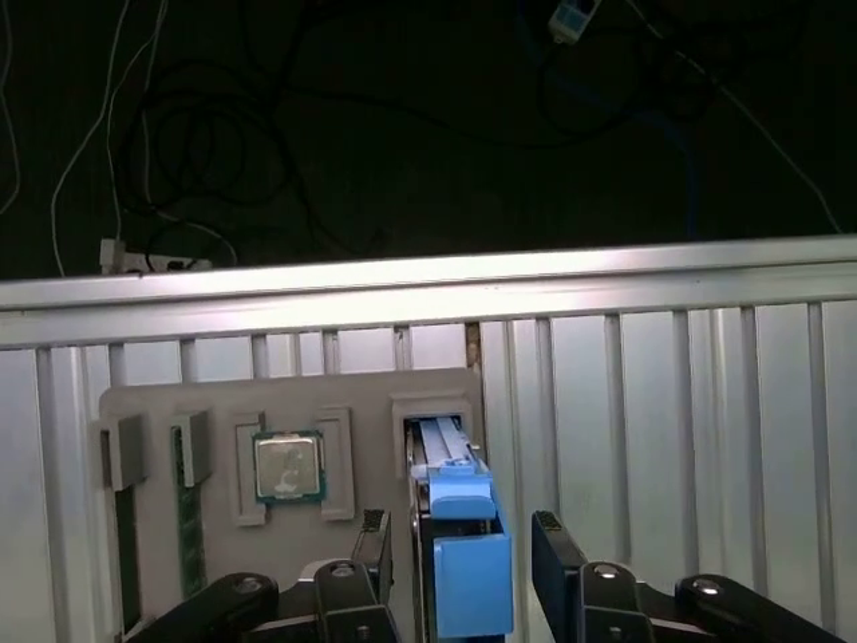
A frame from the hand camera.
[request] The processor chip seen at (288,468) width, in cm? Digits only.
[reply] 4
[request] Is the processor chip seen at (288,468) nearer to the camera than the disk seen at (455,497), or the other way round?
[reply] disk
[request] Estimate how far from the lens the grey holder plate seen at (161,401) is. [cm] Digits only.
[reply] 28
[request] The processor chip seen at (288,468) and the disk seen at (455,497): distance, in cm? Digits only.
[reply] 15
